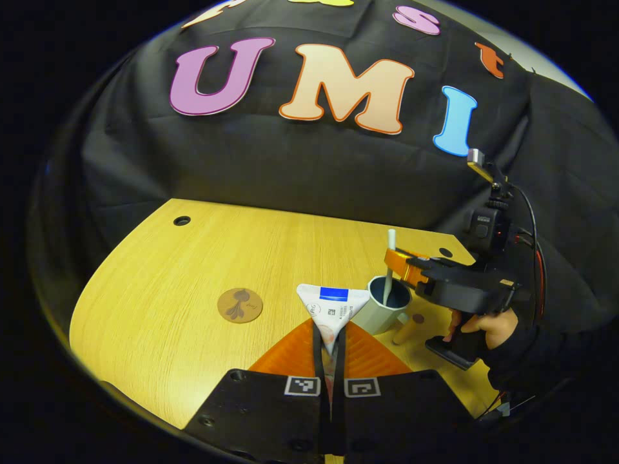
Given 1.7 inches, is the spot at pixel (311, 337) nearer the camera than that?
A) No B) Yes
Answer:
A
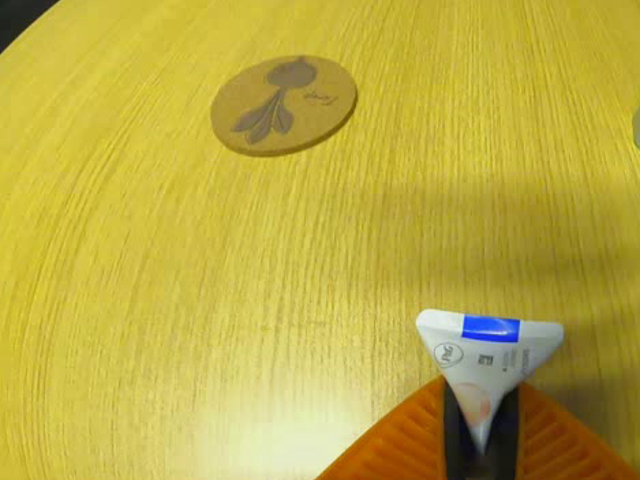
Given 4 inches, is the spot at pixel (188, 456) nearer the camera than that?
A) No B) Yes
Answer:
A
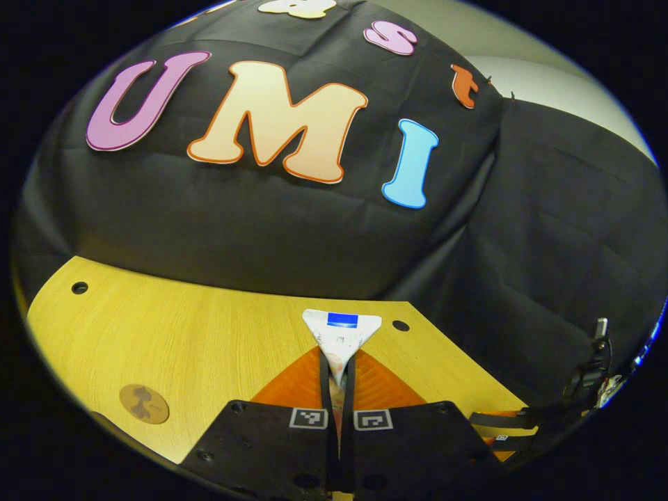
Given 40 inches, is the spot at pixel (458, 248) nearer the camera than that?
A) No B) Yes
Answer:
B
